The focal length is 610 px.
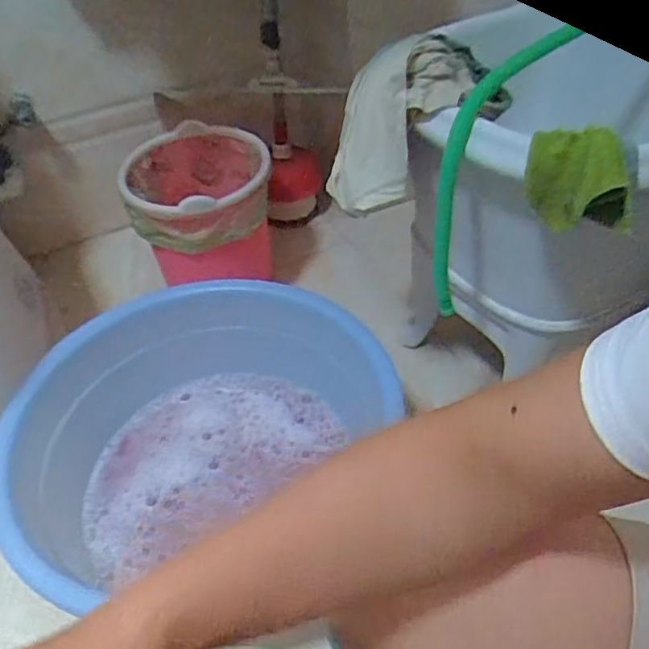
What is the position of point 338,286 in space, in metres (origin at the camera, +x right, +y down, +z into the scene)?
(0.032, -0.088, 1.403)

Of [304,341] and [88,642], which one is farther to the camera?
[304,341]

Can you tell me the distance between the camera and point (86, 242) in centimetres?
130.6

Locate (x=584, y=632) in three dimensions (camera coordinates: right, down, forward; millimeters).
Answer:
(172, 205, 406)

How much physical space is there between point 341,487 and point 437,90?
52.8 centimetres

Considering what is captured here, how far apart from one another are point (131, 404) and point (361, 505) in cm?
73.8

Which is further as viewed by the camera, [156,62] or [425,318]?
[156,62]

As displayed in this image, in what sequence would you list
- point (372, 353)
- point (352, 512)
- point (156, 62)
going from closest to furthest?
point (352, 512) < point (372, 353) < point (156, 62)

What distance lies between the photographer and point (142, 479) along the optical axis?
88.8 cm

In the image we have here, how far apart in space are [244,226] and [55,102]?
475mm

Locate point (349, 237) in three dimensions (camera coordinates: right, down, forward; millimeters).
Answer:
(53, -182, 1282)

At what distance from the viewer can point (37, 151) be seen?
3.953ft

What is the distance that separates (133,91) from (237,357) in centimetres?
67.2

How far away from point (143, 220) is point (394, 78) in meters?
0.507

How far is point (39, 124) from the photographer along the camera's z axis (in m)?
1.202

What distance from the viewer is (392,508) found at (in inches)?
12.72

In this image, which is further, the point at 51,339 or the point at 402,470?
the point at 51,339

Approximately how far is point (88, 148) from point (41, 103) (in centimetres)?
12.7

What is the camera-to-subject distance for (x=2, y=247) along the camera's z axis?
1.144m

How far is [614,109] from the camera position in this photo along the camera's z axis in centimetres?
82.0

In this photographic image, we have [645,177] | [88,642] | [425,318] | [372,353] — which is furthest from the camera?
[425,318]

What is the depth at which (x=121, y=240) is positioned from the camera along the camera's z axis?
4.382 feet

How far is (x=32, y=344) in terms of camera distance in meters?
1.098
